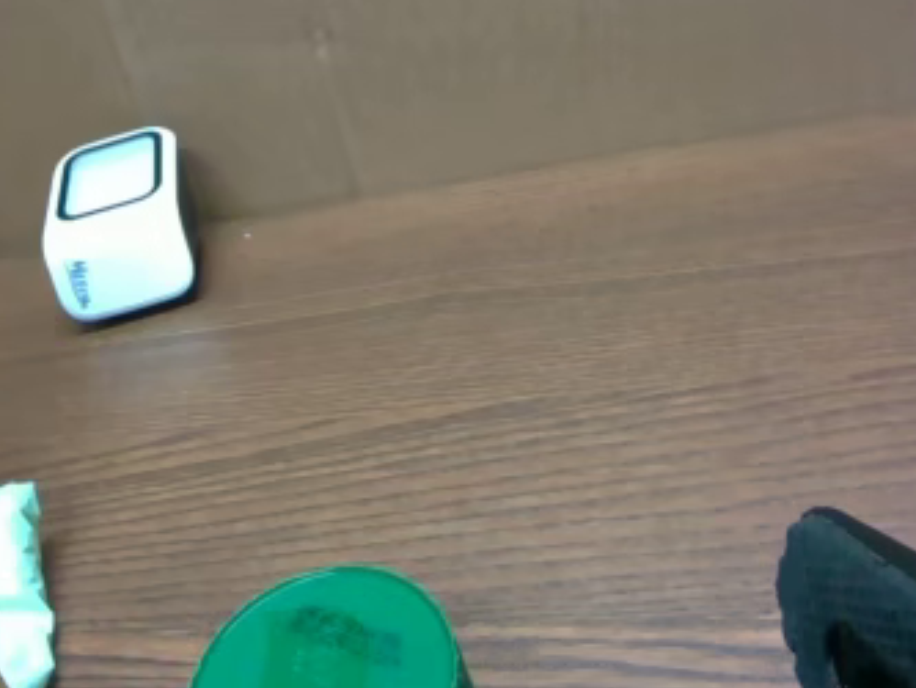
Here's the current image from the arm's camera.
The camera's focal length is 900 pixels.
Along the line the hand is pointing, how far ahead of the fingertips does the green-lidded jar lie? Answer in a sentence.
In the gripper's forward direction, the gap from the tips to the green-lidded jar measures 7.7 cm.
What translation, sideways and vertical only, points the jaws at the green-lidded jar? Answer in a sentence.
Relative to where the gripper currently aims, the green-lidded jar lies 0.5 cm to the left and 10.8 cm down.
